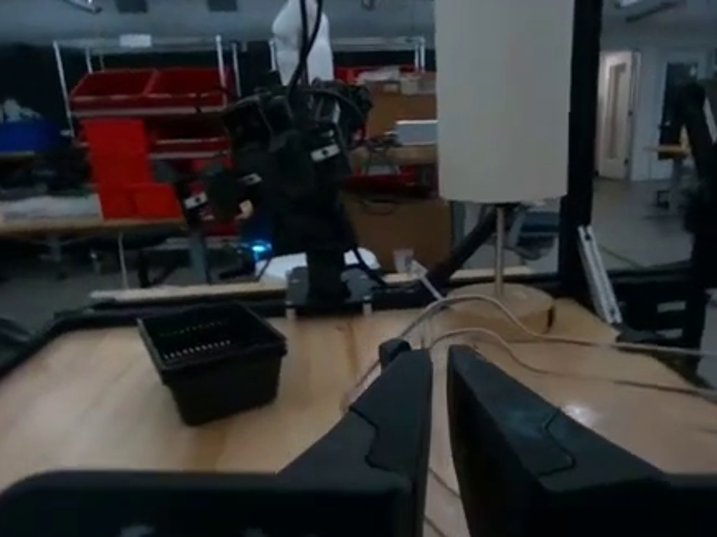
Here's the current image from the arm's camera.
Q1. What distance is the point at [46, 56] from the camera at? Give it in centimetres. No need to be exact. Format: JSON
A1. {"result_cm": 466}

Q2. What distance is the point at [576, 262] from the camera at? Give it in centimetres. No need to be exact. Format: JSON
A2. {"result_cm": 74}

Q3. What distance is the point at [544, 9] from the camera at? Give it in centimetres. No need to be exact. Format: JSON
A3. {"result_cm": 57}

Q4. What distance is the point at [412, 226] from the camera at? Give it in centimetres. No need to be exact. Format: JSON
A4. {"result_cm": 262}

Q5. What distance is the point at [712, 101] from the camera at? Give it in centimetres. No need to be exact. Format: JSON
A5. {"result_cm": 68}

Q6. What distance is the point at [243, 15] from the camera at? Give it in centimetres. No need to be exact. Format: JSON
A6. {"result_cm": 479}

